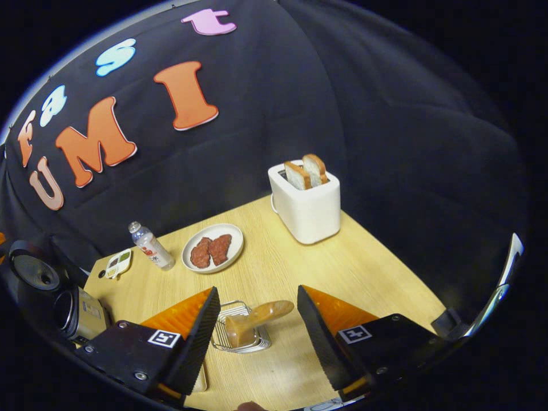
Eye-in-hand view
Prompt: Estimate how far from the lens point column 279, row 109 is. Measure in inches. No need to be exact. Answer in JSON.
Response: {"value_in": 23}

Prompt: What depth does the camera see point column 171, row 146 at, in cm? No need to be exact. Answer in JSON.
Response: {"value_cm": 53}

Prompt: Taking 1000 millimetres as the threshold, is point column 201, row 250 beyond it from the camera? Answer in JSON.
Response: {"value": false}

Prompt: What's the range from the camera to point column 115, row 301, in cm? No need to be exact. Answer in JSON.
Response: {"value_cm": 35}

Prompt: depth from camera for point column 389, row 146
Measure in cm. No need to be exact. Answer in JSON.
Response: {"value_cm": 51}

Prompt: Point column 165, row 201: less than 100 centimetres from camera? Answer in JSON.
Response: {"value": true}

